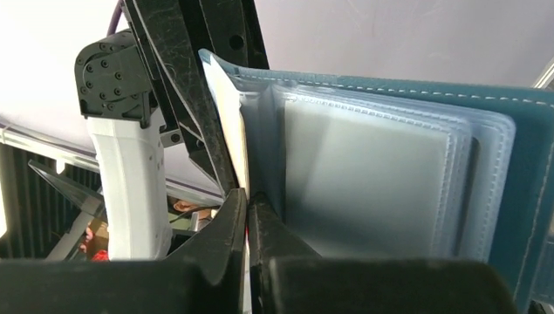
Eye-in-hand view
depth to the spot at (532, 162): 10 cm.
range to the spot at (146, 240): 38 cm.
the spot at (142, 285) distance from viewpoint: 3 cm.
